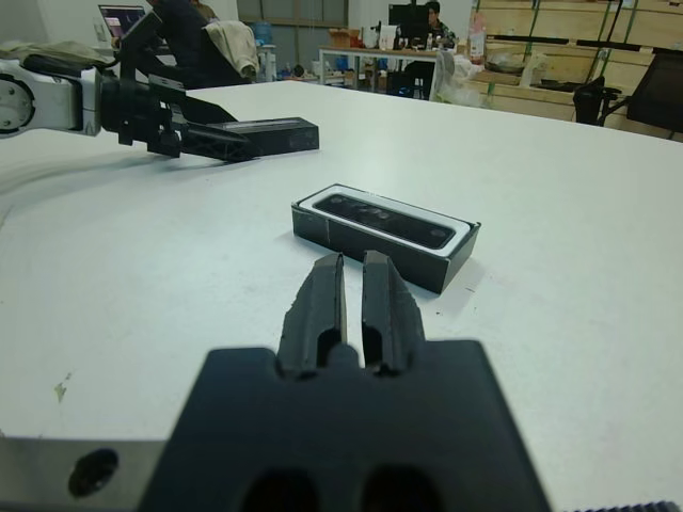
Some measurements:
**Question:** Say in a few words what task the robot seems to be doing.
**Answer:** Handling boxes on a table

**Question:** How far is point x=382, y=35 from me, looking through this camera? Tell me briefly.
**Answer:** Roughly 317.0 cm.

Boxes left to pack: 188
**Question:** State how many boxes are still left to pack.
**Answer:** There are 188 boxes left to pack.

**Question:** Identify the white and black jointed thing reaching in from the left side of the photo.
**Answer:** It is a robot arm with a black gripper.

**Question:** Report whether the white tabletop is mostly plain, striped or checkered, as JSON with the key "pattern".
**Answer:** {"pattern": "plain"}

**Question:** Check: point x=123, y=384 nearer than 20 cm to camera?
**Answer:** yes

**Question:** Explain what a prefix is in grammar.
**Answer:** A prefix is a group of letters added to the start of a word to change its meaning.

